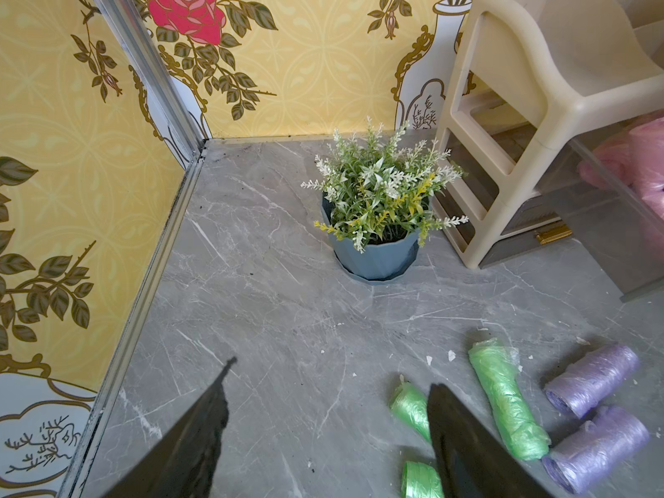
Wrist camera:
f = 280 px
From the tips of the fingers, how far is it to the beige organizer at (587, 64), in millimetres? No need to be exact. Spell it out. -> three hundred seventy-three millimetres
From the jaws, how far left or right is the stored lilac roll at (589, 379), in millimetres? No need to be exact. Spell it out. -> two hundred ninety-three millimetres right
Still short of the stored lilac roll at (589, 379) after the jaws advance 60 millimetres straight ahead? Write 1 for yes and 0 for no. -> 1
